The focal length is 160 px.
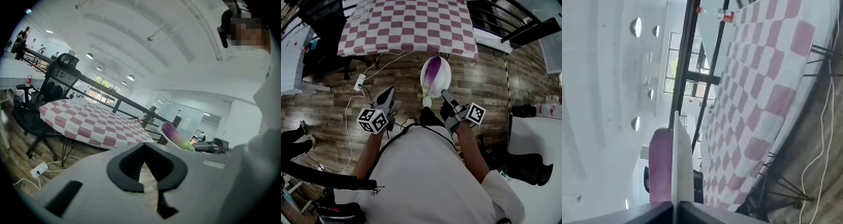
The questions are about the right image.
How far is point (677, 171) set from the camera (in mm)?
108

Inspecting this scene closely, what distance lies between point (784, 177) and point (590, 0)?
534.2 centimetres

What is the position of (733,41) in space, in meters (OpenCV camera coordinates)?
(0.189, -0.410, 0.895)

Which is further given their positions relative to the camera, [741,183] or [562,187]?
[562,187]

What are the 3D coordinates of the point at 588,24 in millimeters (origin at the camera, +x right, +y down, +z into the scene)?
(-2876, -2420, 3227)

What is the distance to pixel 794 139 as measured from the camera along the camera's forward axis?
1275 mm

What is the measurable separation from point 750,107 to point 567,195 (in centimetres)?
479.4

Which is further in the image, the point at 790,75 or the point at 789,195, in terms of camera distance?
the point at 789,195

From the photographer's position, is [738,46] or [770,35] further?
[738,46]

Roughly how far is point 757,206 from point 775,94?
1.296 meters

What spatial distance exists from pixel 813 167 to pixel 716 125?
0.824 m

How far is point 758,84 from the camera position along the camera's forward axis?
1.840 ft

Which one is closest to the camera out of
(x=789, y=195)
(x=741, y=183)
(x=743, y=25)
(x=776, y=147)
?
(x=741, y=183)

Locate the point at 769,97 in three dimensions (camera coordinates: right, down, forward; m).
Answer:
(0.208, -0.047, 0.482)

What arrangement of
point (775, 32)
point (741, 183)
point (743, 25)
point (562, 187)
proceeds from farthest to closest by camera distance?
1. point (562, 187)
2. point (743, 25)
3. point (741, 183)
4. point (775, 32)

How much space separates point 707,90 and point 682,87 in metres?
0.191

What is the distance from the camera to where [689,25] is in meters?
0.982

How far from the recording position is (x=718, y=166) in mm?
825

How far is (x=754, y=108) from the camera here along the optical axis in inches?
22.25

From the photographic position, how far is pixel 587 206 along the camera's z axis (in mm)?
3376

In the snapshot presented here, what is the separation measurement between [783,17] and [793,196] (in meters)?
1.218

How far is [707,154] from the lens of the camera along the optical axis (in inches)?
43.33

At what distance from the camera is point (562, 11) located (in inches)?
93.83
